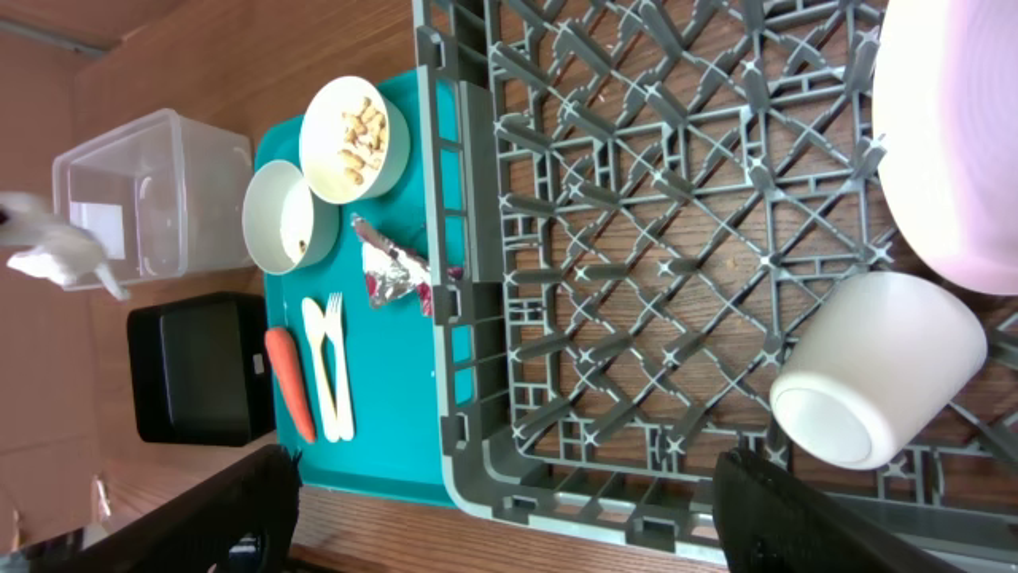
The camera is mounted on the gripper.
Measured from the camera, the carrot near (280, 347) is 580 millimetres away.
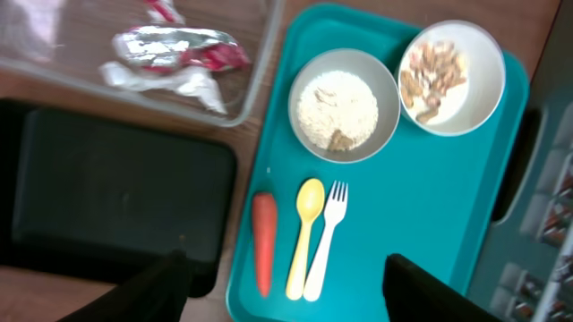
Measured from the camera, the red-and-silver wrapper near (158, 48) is 292 millimetres away.
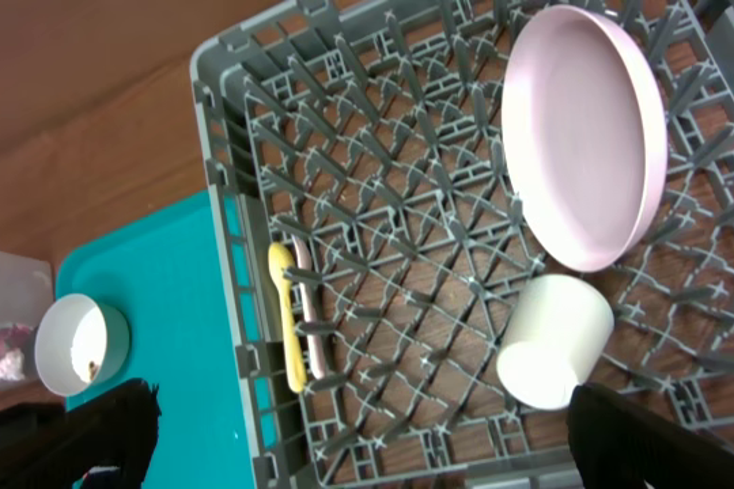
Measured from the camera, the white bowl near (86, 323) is 574 millimetres away.
